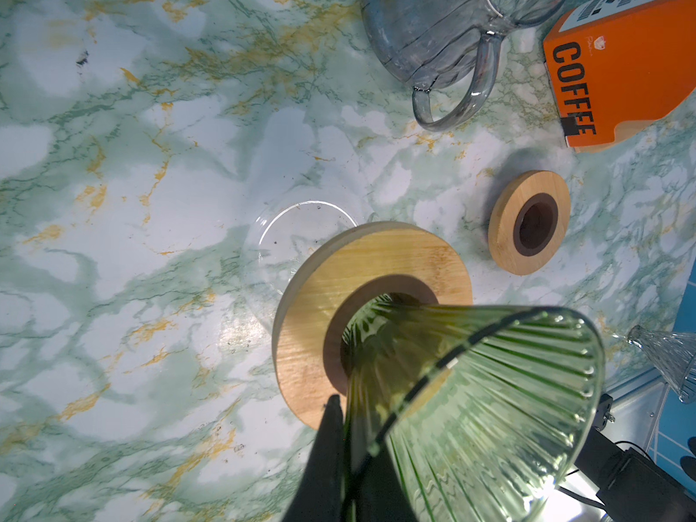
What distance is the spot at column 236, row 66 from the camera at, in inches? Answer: 7.1 inches.
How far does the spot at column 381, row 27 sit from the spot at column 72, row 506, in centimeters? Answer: 39.7 centimeters.
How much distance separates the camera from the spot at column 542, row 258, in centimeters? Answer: 30.9 centimeters.
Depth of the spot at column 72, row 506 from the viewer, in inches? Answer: 9.3 inches.
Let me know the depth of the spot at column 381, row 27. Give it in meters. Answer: 0.180 meters.
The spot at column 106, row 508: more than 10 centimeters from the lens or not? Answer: Yes.
